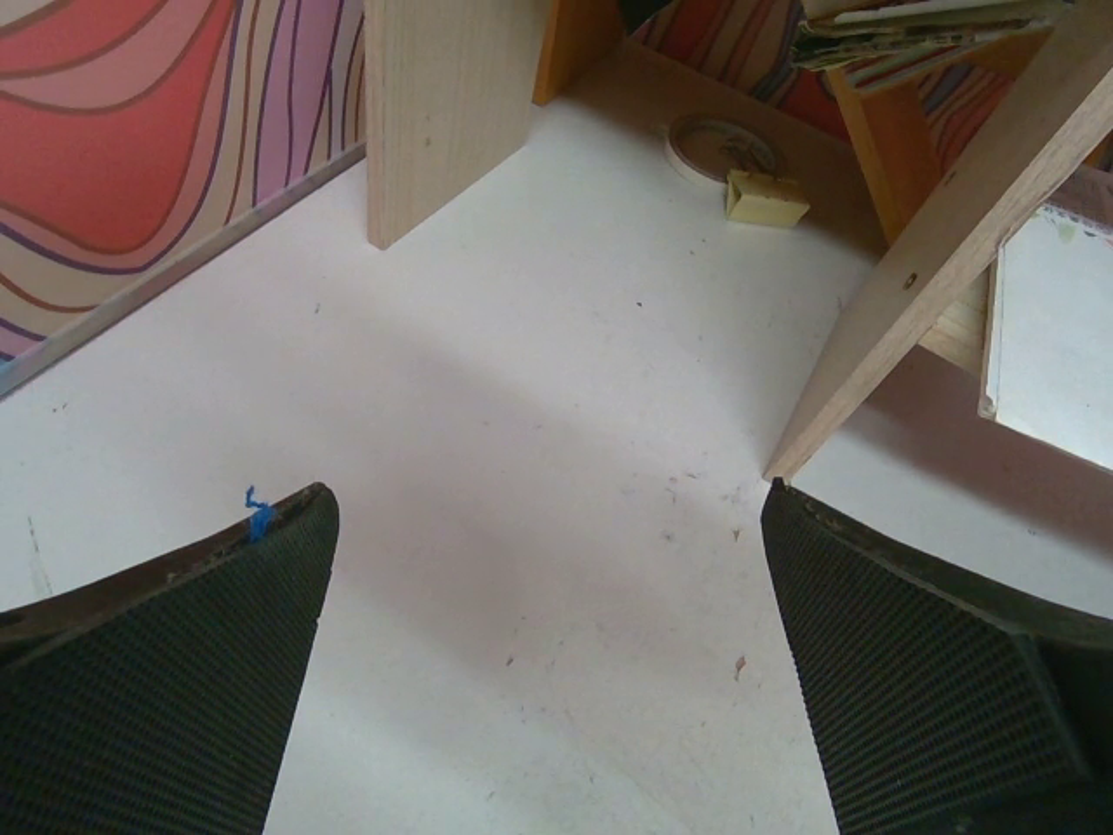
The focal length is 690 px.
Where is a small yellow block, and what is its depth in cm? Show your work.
Pixel: (759, 199)
Opposite edges: (727, 194), (810, 205)
Size in pixels = sqrt((810 - 727)^2 + (205 - 194)^2) = 84 px
True size: about 5.6 cm
Depth = focal length * true size / size in pixels = 690 * 5.6 / 84 = 46.0 cm
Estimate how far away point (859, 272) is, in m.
0.466
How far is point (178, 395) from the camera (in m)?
0.308
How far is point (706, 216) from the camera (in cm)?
46.6
